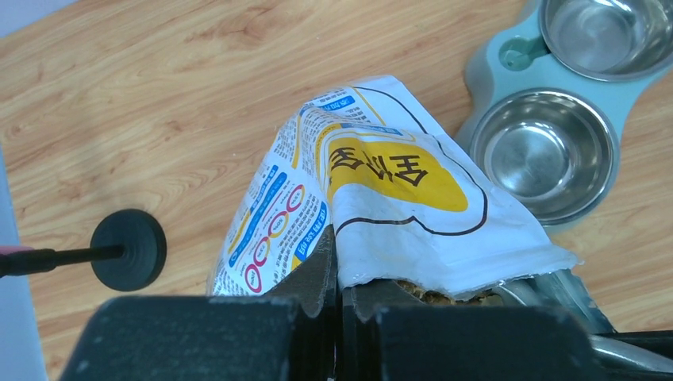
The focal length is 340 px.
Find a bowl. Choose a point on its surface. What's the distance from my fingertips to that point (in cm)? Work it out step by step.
Where the fingertips would meet: at (339, 234), depth: about 14.9 cm
Bowl: at (545, 142), depth: about 36.2 cm
Ahead = object depth - fingertip depth = 36.2 - 14.9 = 21.3 cm
Right of the fingertips: about 21.7 cm
Down from the fingertips: about -7.2 cm
Straight-line distance = sqrt(ahead^2 + right^2 + down^2) = sqrt(21.3^2 + 21.7^2 + (-7.2)^2) = 31.2 cm
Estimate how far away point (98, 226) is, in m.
0.458
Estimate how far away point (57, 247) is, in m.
0.486
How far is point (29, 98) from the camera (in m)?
0.511
